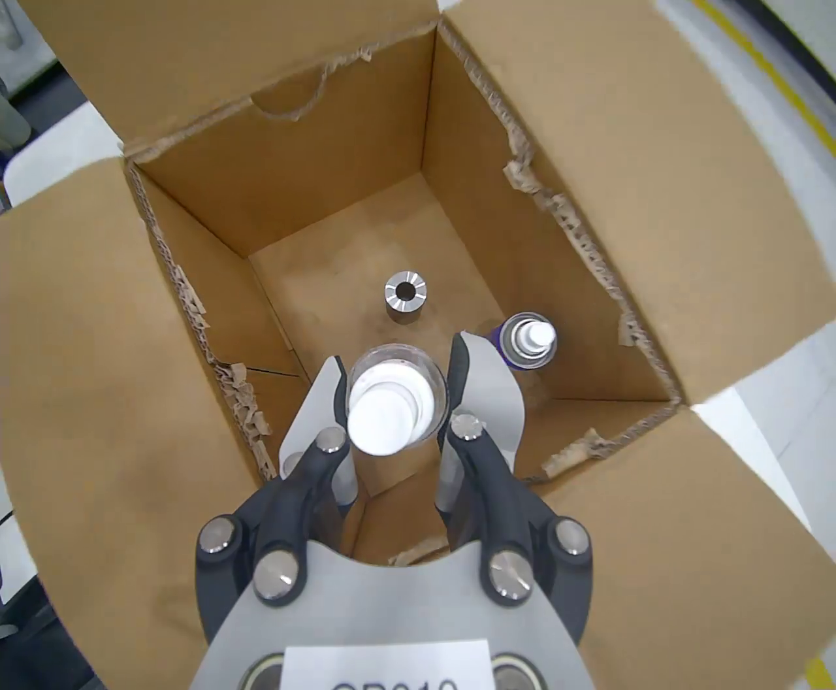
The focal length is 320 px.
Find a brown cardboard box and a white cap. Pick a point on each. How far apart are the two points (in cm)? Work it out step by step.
Brown cardboard box: at (556, 159), depth ~ 18.8 cm
White cap: at (535, 336), depth ~ 21.6 cm
Difference across the image ~ 10.9 cm
Depth difference = 21.6 - 18.8 = 2.8 cm
Distance = sqrt(difference across the image**2 + depth difference**2) = sqrt(10.9**2 + 2.8**2) = 11.3 cm
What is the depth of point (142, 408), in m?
0.159
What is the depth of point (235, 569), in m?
0.064
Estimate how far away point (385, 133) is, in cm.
27.5
